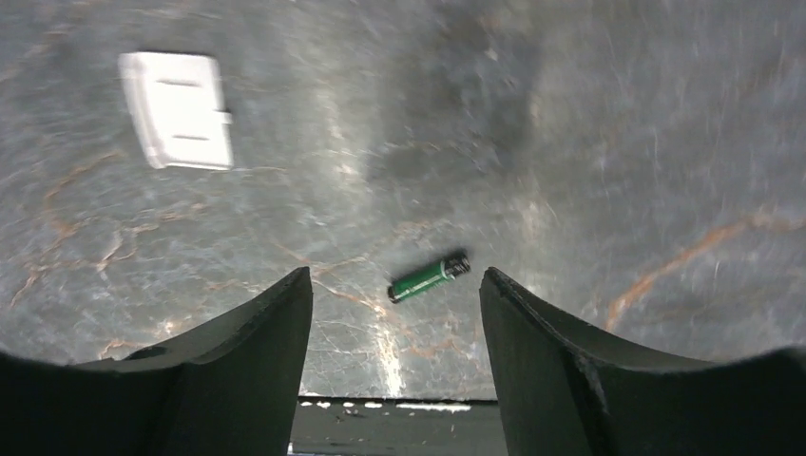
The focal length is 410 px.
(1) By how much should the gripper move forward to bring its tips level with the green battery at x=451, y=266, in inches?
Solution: 1.2 in.
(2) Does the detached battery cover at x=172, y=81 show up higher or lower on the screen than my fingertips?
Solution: Higher.
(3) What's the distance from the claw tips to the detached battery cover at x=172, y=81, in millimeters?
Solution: 123 mm.
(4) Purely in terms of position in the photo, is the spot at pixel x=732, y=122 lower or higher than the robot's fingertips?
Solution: Higher.
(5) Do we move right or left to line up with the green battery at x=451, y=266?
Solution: Right.
